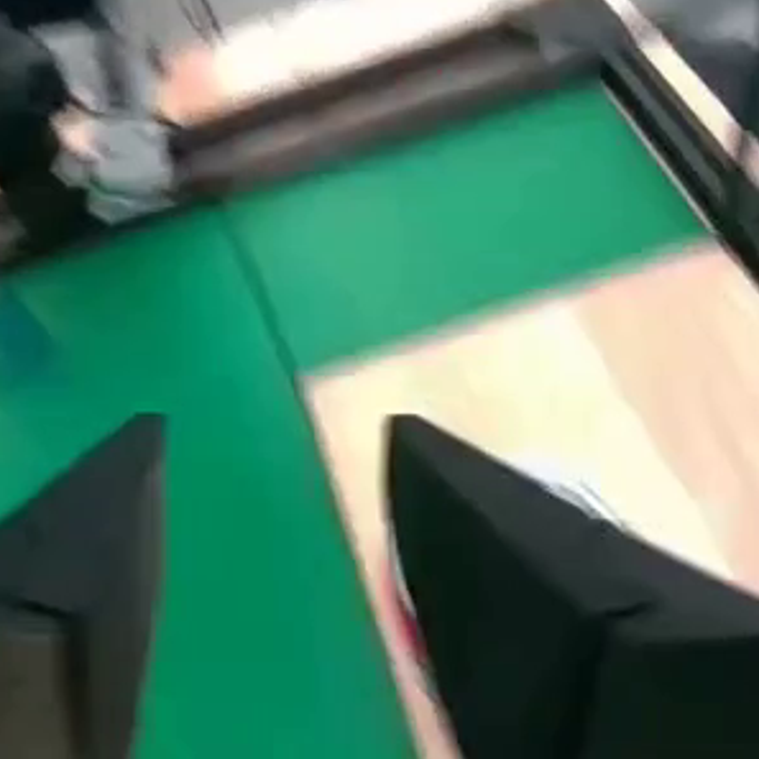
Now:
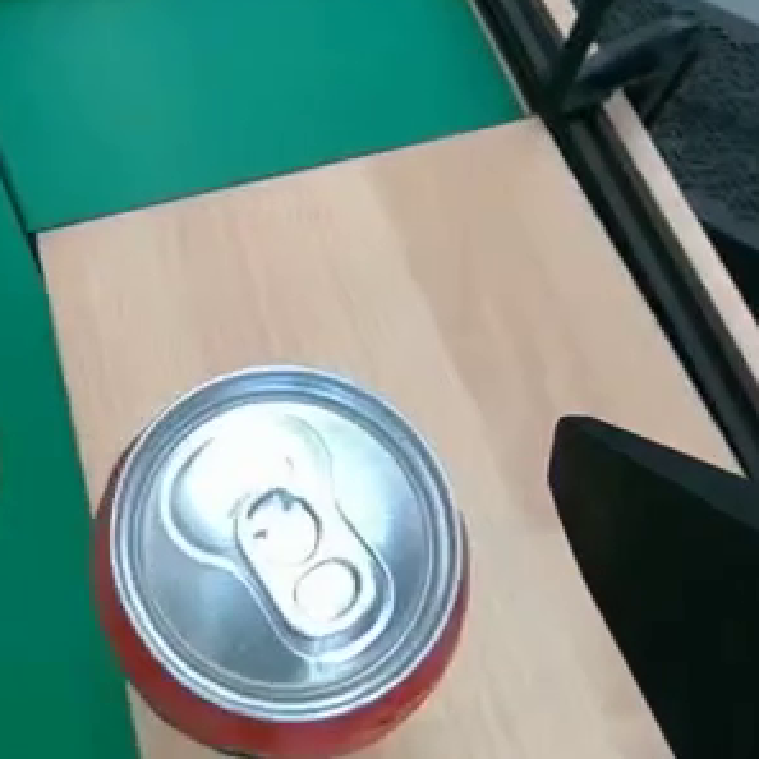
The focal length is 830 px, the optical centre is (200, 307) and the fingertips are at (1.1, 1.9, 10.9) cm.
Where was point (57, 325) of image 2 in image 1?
[323, 454]
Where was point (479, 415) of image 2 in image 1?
[700, 514]
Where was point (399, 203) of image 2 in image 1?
[603, 335]
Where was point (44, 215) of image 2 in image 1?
[305, 362]
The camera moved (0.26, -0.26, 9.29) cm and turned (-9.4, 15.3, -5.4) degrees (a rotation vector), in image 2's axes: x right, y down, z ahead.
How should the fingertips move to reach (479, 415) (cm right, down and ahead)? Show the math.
In image 1: (700, 514)
Lens distortion: small
Corrected for the turn = (700, 514) rotated by (9.4, -15.3, 5.4) degrees = (413, 389)
Disparity in x = 413 - 479 = -66 px
Pixels from centre = 413 - 200 = 213 px
Depth = (focal length * move right - pixels from centre * move ahead) / disparity = (830 * 0.26 - 213 * 9.29) / (-66) = (215.8 - 1978.77) / (-66) = -1762.97 / (-66) = 26.7 cm
Right of the camera = (x - centre x) * depth / focal length = (479 - 200) * 26.7 / 830 = 9.0 cm
Down from the camera = (y - centre y) * depth / focal length = (415 - 307) * 26.7 / 830 = 3.5 cm
Offset = (right, down, depth) - fingertips = (9.0, 3.5, 26.7) - (1.1, 1.9, 10.9) = (7.9, 1.6, 15.8) cm
Between the fingers? no
